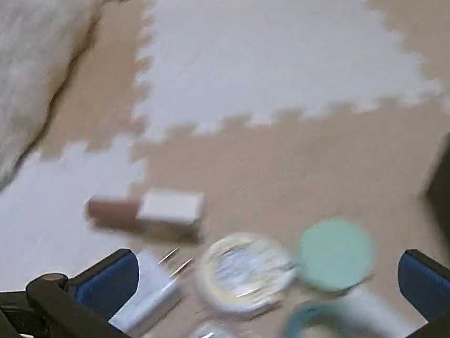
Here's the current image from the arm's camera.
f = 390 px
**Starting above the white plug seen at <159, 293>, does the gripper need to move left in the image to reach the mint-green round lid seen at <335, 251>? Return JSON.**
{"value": "no"}

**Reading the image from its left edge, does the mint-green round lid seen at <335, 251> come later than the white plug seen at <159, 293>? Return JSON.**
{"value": "yes"}

